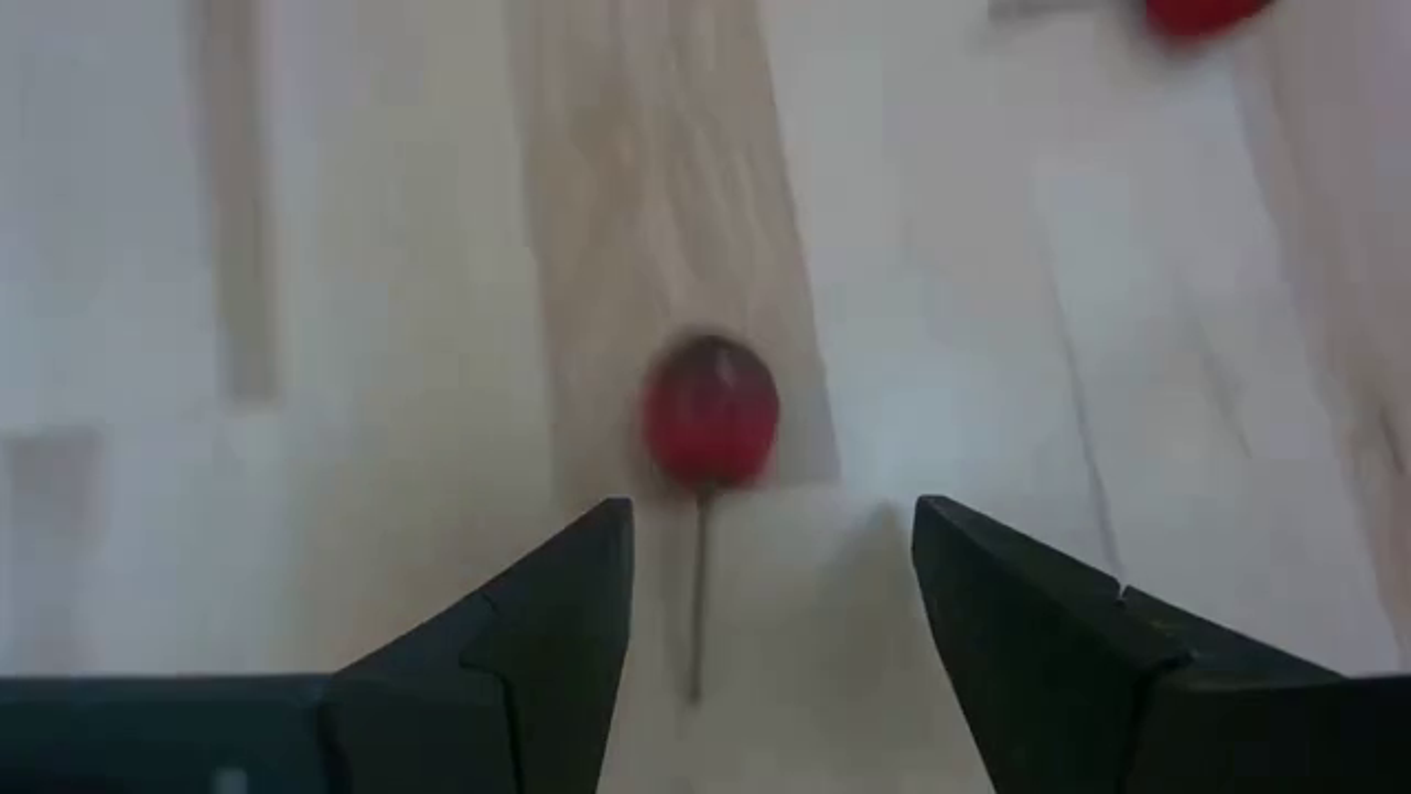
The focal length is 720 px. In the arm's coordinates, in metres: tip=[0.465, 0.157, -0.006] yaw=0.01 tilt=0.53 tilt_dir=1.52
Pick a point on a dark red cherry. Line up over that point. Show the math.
Dark red cherry: pixel (711, 413)
Where the gripper would land: (773, 522)
Gap right in the image ≈ -0.010 m
Gap up in the image ≈ 0.017 m
Image right, in the arm's axes = (cos(yaw), sin(yaw)) = (cos(0.01), sin(0.01)) = (1.000, 0.010)
Image up, in the arm's axes = (-sin(yaw), cos(yaw)) = (-0.010, 1.000)
Move = gap right × image right + gap up × image up = -0.010 × (1.000, 0.010) + 0.017 × (-0.010, 1.000) = (-0.010, 0.017) m
Target = tip + move = (0.465, 0.157) + (-0.010, 0.017) = (0.455, 0.174) m
Length of the move = √((-0.010)² + 0.017²) = 0.01972 m
Lined up to begin with (within 0.02 m)? 0.01972 < 0.02, so yes
